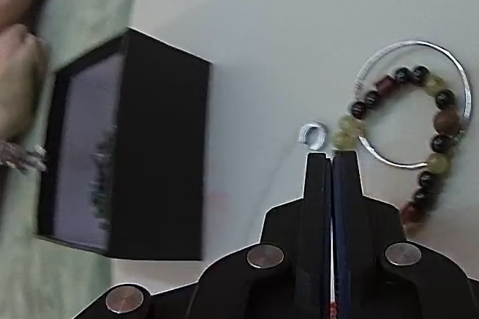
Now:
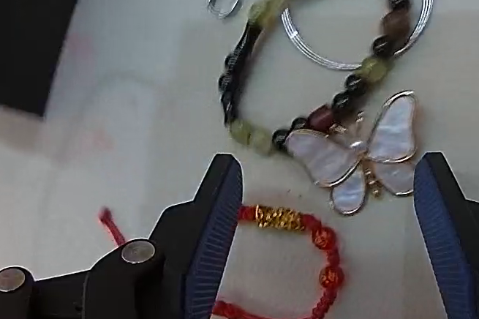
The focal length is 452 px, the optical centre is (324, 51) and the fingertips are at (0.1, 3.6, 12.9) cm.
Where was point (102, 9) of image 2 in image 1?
[226, 169]
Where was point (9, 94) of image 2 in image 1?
[171, 249]
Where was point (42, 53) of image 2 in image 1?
[188, 211]
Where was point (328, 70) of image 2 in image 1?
[404, 171]
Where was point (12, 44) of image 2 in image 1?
[161, 211]
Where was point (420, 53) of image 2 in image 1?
[474, 136]
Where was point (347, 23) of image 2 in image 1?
[408, 129]
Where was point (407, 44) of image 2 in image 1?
[460, 133]
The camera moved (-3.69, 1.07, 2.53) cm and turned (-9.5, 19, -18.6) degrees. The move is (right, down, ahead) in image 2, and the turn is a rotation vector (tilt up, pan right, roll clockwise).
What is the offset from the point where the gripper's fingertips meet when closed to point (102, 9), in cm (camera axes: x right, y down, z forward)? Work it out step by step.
Match in image 1: (226, 169)
Lens distortion: too large to triangulate
Depth by eye: about 17.0 cm
Right of the camera: about -9.2 cm
Down from the camera: about -1.7 cm
From the fingertips = (right, down, depth) - fingertips = (-9.2, -1.7, 17.0) - (0.1, 3.6, 12.9) = (-9.3, -5.3, 4.1) cm
If I closed now, would that point be between the fingertips? no
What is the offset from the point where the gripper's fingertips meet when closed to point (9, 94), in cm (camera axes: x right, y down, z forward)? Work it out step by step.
Match in image 1: (171, 249)
Lens distortion: too large to triangulate
Depth by eye: about 14.1 cm
Right of the camera: about -12.0 cm
Down from the camera: about 1.6 cm
From the fingertips = (right, down, depth) - fingertips = (-12.0, 1.6, 14.1) - (0.1, 3.6, 12.9) = (-12.1, -2.0, 1.2) cm
If I closed now, would that point be between the fingertips? no
